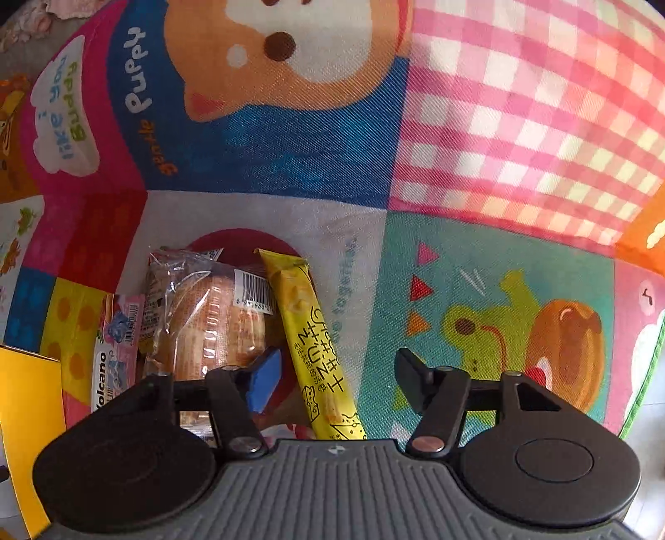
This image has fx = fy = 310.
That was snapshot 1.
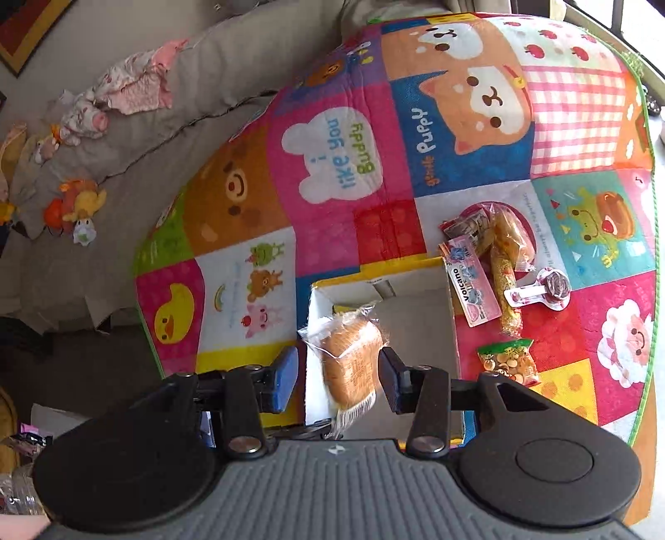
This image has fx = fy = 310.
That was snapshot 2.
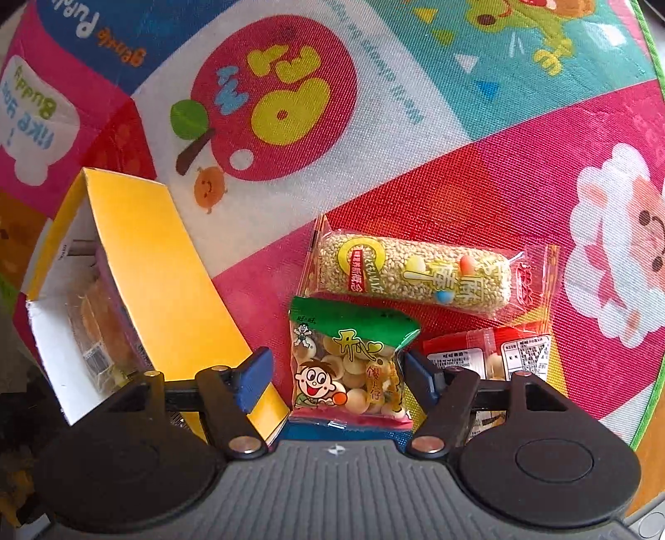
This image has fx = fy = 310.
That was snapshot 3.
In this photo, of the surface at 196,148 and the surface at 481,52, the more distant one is the surface at 196,148.
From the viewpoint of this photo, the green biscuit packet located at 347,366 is 15.5 cm away.
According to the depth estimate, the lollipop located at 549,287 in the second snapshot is 32.7 cm from the camera.
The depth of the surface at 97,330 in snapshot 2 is 90.9 cm.
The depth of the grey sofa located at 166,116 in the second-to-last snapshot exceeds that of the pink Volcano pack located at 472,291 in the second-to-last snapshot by 55.0 cm.
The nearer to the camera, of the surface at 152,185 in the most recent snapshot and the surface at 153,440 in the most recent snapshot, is the surface at 153,440 in the most recent snapshot.
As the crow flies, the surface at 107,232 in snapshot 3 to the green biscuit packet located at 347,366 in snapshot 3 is 14.5 cm.
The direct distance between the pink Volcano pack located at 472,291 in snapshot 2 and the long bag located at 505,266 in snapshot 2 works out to 5.6 cm.
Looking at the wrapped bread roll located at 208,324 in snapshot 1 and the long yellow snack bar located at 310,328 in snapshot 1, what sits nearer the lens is the wrapped bread roll.
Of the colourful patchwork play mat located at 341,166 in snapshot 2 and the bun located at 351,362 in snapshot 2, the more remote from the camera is the colourful patchwork play mat.
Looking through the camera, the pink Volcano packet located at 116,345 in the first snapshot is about 17.1 cm away.
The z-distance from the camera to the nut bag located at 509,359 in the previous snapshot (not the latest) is 32.1 cm.
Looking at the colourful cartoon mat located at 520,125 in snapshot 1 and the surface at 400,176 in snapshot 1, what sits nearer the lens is the colourful cartoon mat located at 520,125 in snapshot 1.
